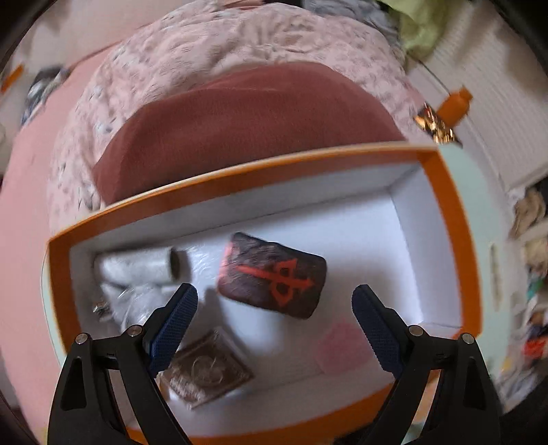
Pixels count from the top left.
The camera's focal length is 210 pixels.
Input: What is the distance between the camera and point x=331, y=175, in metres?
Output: 0.111 metres
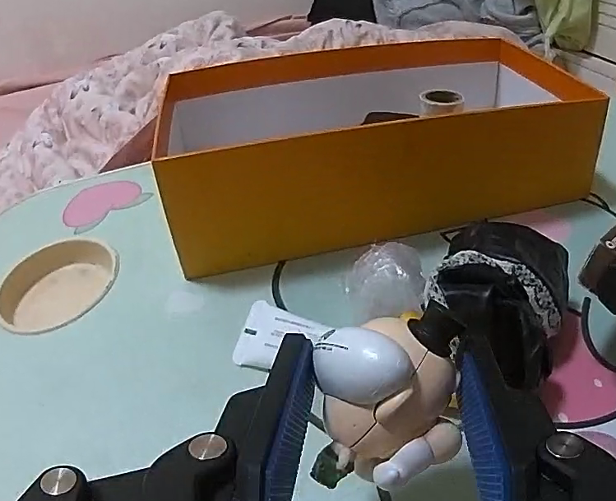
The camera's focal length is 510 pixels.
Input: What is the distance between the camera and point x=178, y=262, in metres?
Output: 0.262 metres
